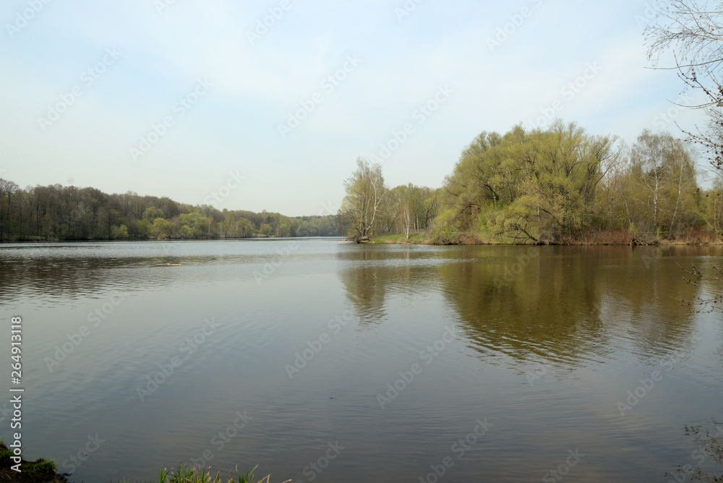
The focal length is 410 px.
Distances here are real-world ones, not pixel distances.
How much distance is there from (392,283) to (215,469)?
15618mm

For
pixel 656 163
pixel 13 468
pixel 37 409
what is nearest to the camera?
pixel 13 468

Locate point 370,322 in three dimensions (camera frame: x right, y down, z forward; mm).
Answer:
(260, 2318, 11781)

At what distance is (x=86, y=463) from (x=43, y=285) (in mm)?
18888

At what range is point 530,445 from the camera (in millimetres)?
4930

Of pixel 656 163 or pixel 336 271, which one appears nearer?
pixel 336 271

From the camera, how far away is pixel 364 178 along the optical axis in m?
69.6

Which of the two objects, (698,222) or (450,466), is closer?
(450,466)

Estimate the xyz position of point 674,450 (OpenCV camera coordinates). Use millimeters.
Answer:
(3673, 2444, 4801)

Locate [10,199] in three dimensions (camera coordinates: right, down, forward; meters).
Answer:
(-65.70, -7.78, 76.69)

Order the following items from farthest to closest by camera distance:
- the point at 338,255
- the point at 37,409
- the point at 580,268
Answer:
the point at 338,255, the point at 580,268, the point at 37,409

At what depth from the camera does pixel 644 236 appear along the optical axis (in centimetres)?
4975

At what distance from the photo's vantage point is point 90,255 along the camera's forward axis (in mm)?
42438

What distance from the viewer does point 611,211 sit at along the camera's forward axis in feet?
169

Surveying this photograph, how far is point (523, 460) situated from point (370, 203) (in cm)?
6787

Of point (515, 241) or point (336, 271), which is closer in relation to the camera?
point (336, 271)

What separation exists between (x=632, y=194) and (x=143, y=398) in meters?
53.4

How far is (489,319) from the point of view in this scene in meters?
11.8

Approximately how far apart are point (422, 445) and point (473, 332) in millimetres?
5843

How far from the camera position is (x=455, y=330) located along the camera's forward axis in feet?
35.0

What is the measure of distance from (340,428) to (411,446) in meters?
1.00

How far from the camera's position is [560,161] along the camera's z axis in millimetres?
51094

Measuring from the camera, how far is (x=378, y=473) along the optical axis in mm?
4398
